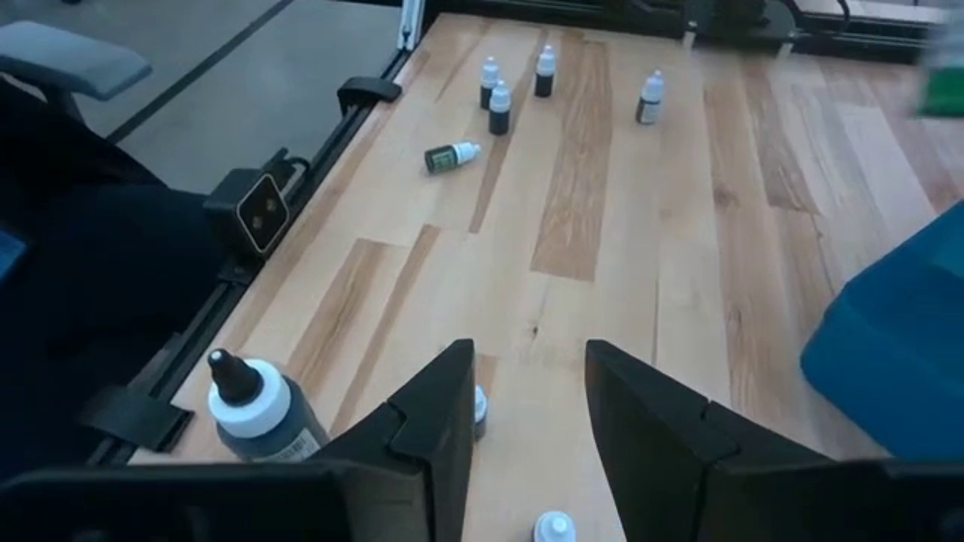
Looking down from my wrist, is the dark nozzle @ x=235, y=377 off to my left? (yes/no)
yes
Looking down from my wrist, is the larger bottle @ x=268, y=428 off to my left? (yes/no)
yes
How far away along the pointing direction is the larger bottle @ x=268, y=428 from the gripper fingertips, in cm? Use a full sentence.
Along the tool axis, the larger bottle @ x=268, y=428 sits beyond the tool tip by 5.9 cm.
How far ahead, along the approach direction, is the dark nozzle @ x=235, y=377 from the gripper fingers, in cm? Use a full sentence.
The approach-axis offset between the TCP and the dark nozzle @ x=235, y=377 is 5.5 cm.
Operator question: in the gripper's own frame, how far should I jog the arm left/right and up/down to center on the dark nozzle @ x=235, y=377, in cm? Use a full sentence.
To center the dark nozzle @ x=235, y=377 on the tool axis, the gripper moves 10.0 cm to the left and 4.1 cm down.
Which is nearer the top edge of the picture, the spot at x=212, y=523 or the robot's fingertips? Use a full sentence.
The robot's fingertips are closer to the top edge than the spot at x=212, y=523.
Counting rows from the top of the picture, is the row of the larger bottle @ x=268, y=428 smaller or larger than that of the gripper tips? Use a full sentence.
The row number is larger for the larger bottle @ x=268, y=428.
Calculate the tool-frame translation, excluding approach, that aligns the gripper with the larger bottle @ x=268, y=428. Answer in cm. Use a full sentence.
In the gripper's frame, pointing the fingers straight at the larger bottle @ x=268, y=428 calls for a shift of 9.3 cm to the left and 6.6 cm down.
